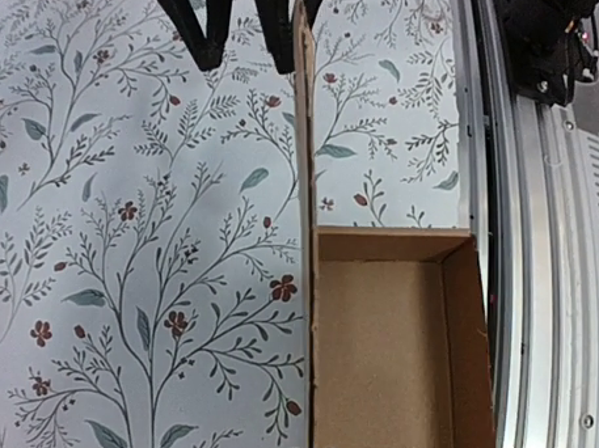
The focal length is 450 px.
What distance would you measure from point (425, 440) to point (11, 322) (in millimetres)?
282

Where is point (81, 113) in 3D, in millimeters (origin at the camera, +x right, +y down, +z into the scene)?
(-179, -92, 332)

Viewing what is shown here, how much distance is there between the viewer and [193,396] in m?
0.258

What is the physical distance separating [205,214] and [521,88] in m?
0.315

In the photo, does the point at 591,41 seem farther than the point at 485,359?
Yes

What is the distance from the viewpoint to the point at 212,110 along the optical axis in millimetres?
344

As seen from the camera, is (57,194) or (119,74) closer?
(57,194)

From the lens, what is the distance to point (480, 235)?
0.327 metres

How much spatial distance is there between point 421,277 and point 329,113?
0.518 ft

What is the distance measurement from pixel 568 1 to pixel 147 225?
16.17 inches

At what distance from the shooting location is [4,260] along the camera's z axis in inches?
10.91

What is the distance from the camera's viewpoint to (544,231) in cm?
33.1

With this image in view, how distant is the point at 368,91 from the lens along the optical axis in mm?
368

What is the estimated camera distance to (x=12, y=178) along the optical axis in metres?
0.303

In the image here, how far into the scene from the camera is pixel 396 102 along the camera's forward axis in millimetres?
366

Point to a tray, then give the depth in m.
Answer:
[387,392], 0.245 m

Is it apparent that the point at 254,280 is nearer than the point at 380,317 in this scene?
No

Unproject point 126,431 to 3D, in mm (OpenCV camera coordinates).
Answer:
(-109, 128, 243)
